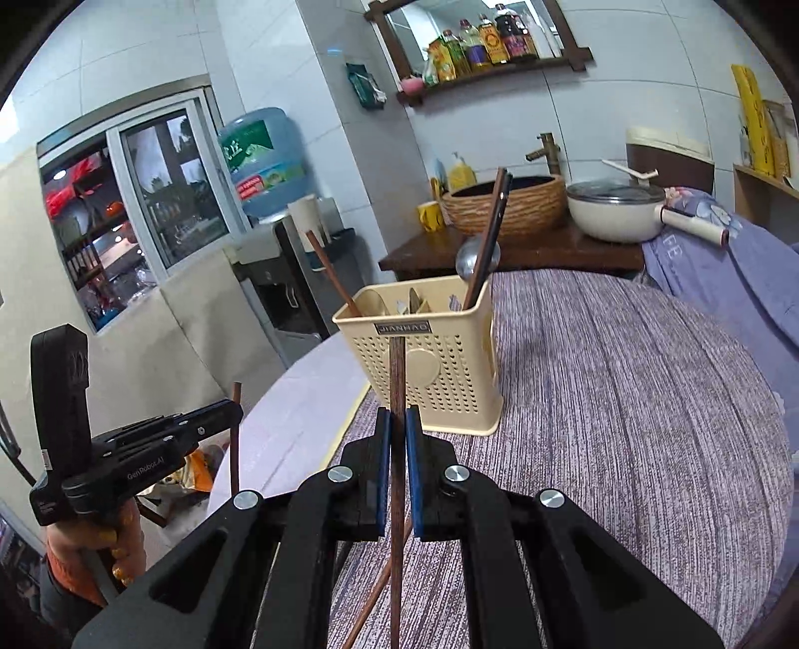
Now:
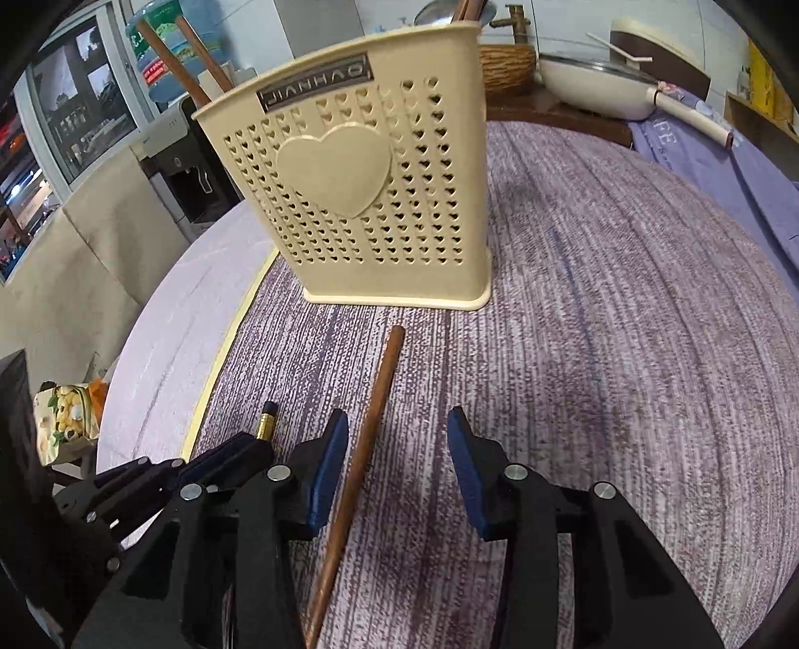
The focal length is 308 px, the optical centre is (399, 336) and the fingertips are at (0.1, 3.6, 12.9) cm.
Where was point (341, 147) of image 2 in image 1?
[416, 358]
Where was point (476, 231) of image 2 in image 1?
[484, 397]
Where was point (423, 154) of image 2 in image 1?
[455, 365]
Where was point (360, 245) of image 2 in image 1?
[424, 400]
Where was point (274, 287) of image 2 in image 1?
[368, 412]
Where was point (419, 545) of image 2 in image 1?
[441, 552]
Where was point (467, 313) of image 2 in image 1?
[482, 437]
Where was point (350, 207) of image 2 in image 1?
[420, 383]
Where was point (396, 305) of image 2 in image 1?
[443, 432]
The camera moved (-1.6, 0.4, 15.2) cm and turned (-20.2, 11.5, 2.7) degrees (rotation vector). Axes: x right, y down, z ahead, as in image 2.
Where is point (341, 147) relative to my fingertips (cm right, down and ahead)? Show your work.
Match in image 1: (416, 358)
Lens distortion: too large to triangulate
Estimated depth ≈ 11.2 cm
Right of the camera ≈ -2.5 cm
Down from the camera ≈ -8.1 cm
Offset = (right, down, depth) − fingertips = (-2.5, -8.1, 11.2) − (0.1, 3.6, 12.9) = (-2.6, -11.7, -1.7) cm
Between the fingers? no
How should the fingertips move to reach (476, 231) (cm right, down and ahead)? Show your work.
Match in image 1: (484, 397)
Lens distortion: small
Corrected for the turn = (484, 397) rotated by (20.2, -11.5, -2.7) degrees = (419, 284)
Parallax in x = 419 − 476 = -57 px
Pixels from centre = 419 − 399 = 20 px
Depth = (focal length × move right − pixels from centre × move ahead) ÷ parallax = (308 × (-1.6) − 20 × 15.2) ÷ (-57) = (-492.8 − 304) ÷ (-57) = -796.8 ÷ (-57) = 14.0 cm
Right of the camera ≈ 3.7 cm
Down from the camera ≈ -5.1 cm
Offset = (right, down, depth) − fingertips = (3.7, -5.1, 14.0) − (0.1, 3.6, 12.9) = (3.6, -8.7, 1.1) cm
Between the fingers? no
